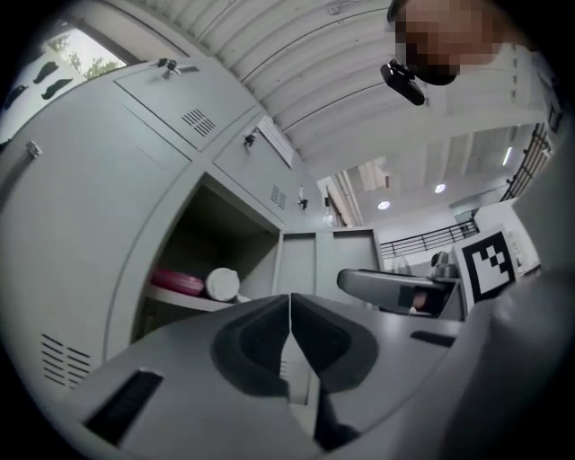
<question>So how far away from us is the locker near column 216, row 261 in this picture, in mm? Answer in a sentence.</question>
<answer>The estimated depth of the locker near column 216, row 261 from the camera is 545 millimetres.</answer>
<question>distance from camera to the point at column 199, row 269, in mm? Answer in a sentence.</question>
<answer>Along the camera's viewing axis, the point at column 199, row 269 is 486 millimetres out.</answer>
<question>What depth would a depth sensor at the camera report for the point at column 310, row 107, in mm? Answer in a sentence.</question>
<answer>From the viewpoint of this photo, the point at column 310, row 107 is 1179 millimetres away.</answer>
<question>From the camera, how far is the point at column 320, row 206, in mm? Answer in a sentence.</question>
<answer>The point at column 320, row 206 has a depth from the camera of 743 millimetres.</answer>
<question>Would you say the point at column 172, row 292 is behind the point at column 255, row 275, depth-wise, from the camera's view? (yes/no)</question>
<answer>no</answer>
<question>How far does the point at column 246, row 111 lie from the point of view of this shot, in mm? Answer in a sentence.</question>
<answer>Relative to the camera, the point at column 246, row 111 sits at a depth of 367 millimetres.</answer>
<question>Can you measure the locker near column 216, row 261 to the point at column 199, row 269, in mm? Answer in a sentence.</question>
<answer>The 3D distance between the locker near column 216, row 261 and the point at column 199, row 269 comes to 80 millimetres.</answer>
<question>Depth of the point at column 355, row 163 from the viewer, in mm? Answer in a sentence.</question>
<answer>The point at column 355, row 163 has a depth from the camera of 1493 millimetres.</answer>
